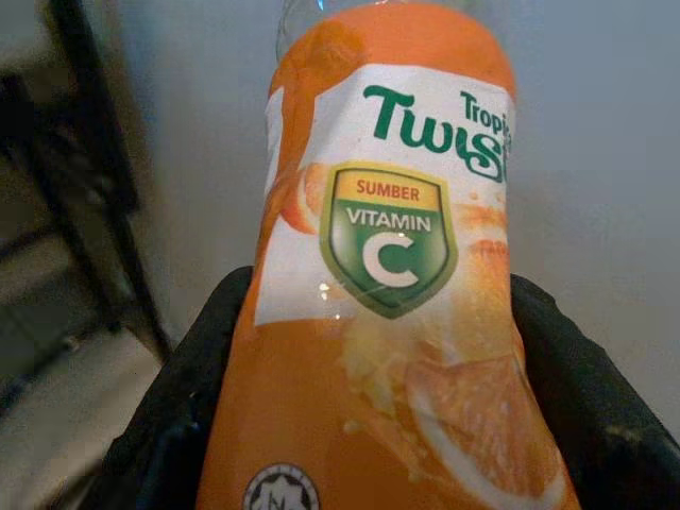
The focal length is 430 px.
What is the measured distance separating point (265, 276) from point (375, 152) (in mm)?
28

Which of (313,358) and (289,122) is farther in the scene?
(289,122)

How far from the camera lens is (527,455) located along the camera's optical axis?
2.34 inches

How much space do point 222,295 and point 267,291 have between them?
20mm

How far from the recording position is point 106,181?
49.1 centimetres

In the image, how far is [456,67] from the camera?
8.3 cm

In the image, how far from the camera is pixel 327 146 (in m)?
0.075

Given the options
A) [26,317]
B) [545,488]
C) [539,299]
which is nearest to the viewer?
[545,488]

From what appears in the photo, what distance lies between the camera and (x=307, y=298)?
65 mm

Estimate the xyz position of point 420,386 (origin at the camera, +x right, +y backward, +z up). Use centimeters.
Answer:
(1.1, -6.0, -1.9)

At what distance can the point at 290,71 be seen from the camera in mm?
92

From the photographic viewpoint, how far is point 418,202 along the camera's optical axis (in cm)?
7.1

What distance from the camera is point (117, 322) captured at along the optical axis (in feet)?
2.783

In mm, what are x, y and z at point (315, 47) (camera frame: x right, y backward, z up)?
(-5, -87, 42)

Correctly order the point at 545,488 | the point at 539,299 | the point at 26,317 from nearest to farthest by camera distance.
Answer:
1. the point at 545,488
2. the point at 539,299
3. the point at 26,317

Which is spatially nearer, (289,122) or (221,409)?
(221,409)

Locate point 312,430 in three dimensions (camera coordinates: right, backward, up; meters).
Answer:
(-0.004, -0.057, -0.024)

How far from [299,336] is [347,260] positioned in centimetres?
1.4

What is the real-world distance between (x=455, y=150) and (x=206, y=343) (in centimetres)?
5.5

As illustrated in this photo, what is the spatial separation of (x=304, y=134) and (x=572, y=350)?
2.35 inches

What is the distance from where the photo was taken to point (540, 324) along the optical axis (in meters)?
0.076

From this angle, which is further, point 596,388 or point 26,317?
point 26,317
